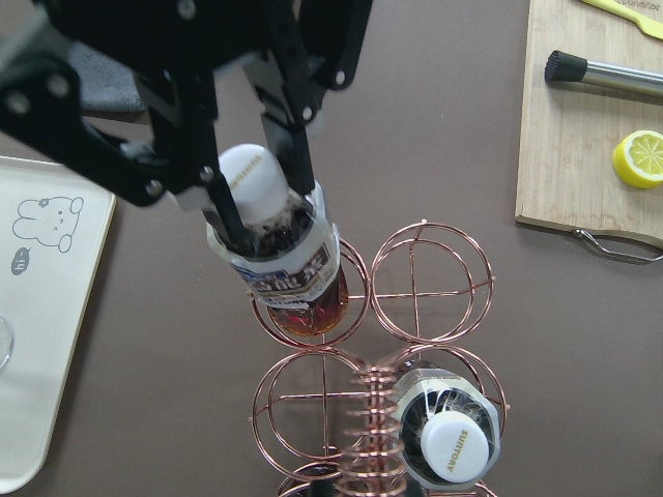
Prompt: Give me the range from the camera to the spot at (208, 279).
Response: roughly 0.477 m

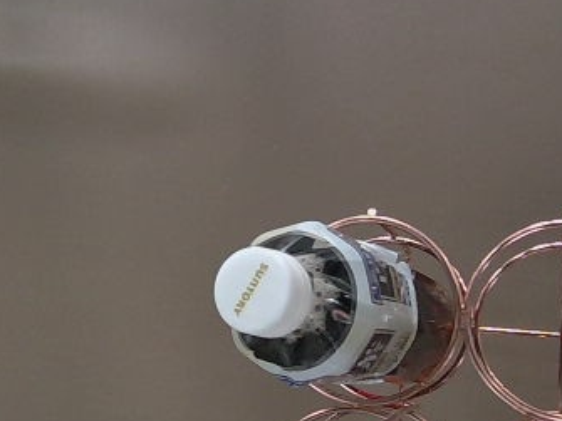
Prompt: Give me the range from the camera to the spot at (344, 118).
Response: roughly 0.583 m

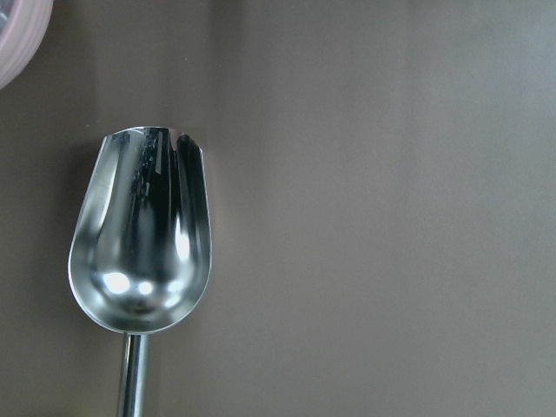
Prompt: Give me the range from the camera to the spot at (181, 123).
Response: roughly 0.310 m

